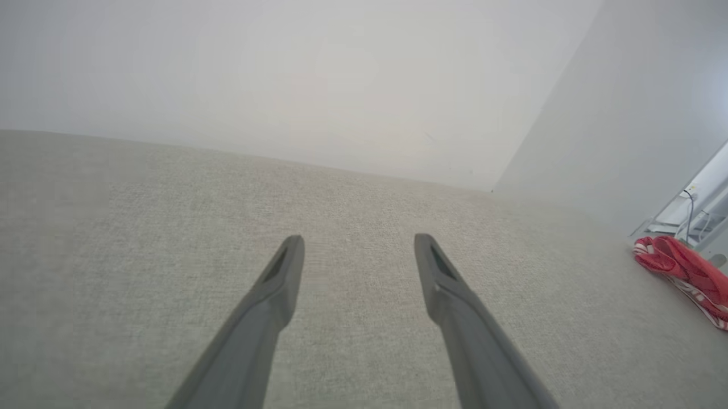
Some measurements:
Note to self: check how much farther pixel (424, 121) is from the camera than pixel (87, 269). No need to be exact.
Answer: around 437 mm
